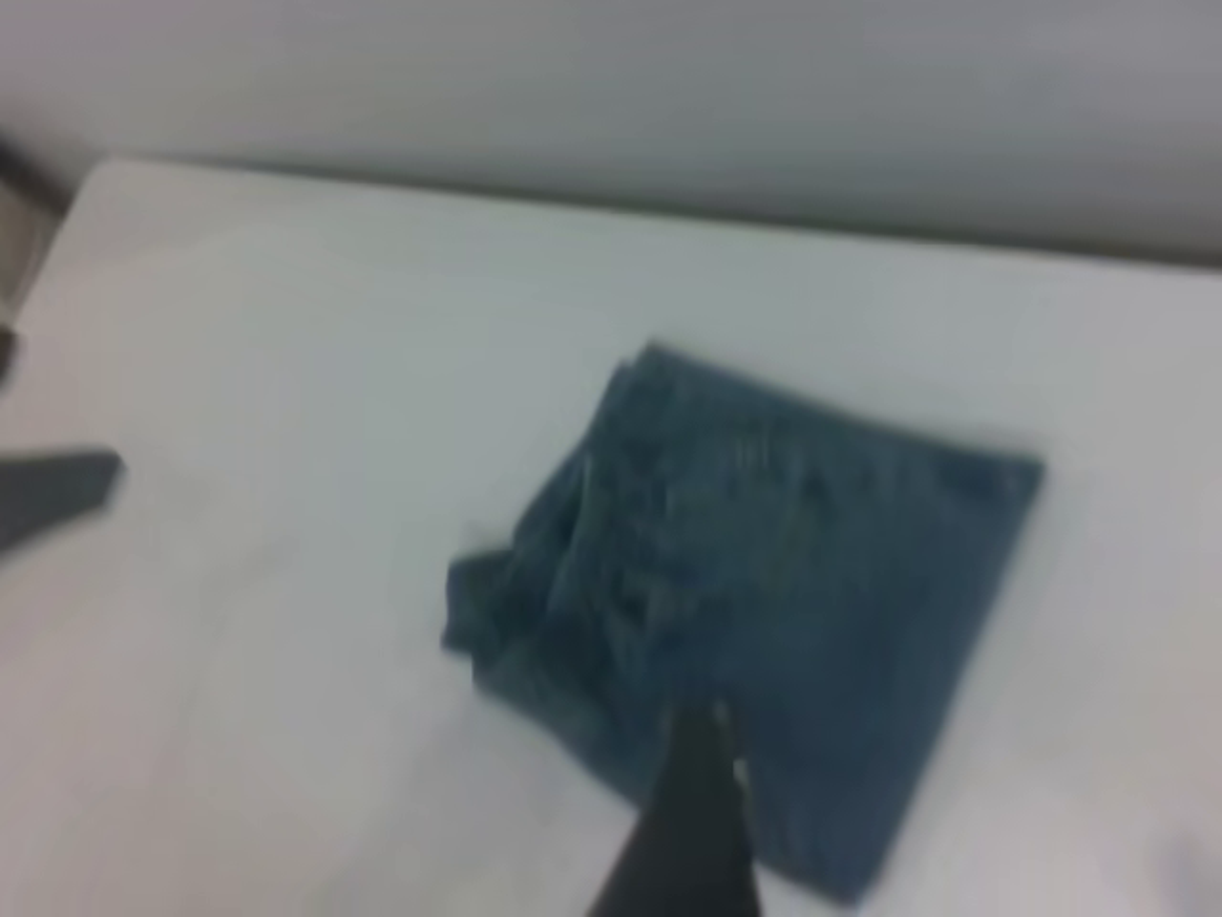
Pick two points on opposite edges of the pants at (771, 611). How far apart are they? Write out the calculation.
Real span ≈ 26.3 cm
Opposite edges: (527, 508), (955, 689)
Span in the image = √((955 - 527)² + (689 - 508)²) = 465 px
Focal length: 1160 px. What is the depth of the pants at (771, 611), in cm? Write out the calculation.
Distance from the camera = focal length × real span / span in the image = 1160 × 26.3 / 465 = 65.6 cm
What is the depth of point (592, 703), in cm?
63.0
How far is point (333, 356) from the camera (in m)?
0.82
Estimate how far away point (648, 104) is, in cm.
66.9
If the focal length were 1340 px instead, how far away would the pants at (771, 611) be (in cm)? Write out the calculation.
Distance from the camera = focal length × real span / span in the image = 1340 × 26.3 / 465 = 75.8 cm
